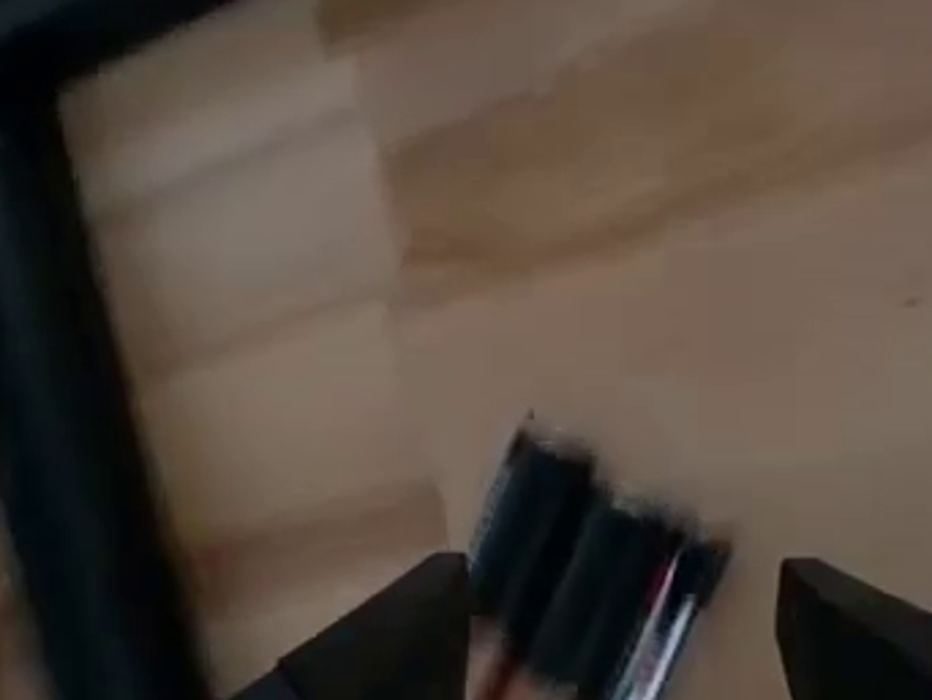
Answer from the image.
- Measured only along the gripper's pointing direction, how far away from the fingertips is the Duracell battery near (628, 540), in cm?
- 3.4 centimetres
